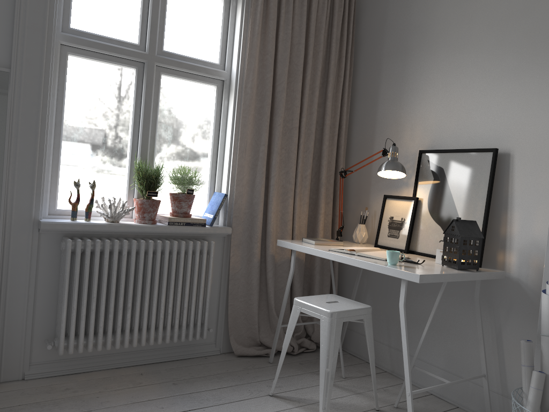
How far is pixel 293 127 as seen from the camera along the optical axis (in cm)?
311

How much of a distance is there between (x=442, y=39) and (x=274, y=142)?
1166 millimetres

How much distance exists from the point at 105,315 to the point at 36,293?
372 mm

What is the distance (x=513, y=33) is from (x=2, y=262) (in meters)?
2.82

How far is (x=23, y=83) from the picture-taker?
2.34m

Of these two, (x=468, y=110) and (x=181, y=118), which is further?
(x=181, y=118)

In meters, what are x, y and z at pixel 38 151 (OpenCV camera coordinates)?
(-1.19, -0.27, 2.40)

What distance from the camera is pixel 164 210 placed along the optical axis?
2.93 meters

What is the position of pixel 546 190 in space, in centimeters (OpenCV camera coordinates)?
(129, -7, 226)

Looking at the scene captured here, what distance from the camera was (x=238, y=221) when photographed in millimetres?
2998

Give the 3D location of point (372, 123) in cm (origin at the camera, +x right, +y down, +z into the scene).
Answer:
(67, -55, 324)

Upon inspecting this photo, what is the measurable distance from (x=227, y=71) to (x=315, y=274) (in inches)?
57.3

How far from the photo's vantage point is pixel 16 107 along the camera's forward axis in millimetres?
2330

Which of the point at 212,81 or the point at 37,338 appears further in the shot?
the point at 212,81

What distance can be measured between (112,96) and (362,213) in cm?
171

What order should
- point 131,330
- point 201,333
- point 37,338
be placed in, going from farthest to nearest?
point 201,333
point 131,330
point 37,338

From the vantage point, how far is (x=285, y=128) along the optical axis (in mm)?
3110

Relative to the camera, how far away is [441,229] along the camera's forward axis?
264cm

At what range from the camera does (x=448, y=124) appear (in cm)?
273

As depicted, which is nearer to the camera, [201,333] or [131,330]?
[131,330]

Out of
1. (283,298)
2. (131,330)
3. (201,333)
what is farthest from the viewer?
(283,298)

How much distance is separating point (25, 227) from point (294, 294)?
5.43ft

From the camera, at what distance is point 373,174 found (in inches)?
126
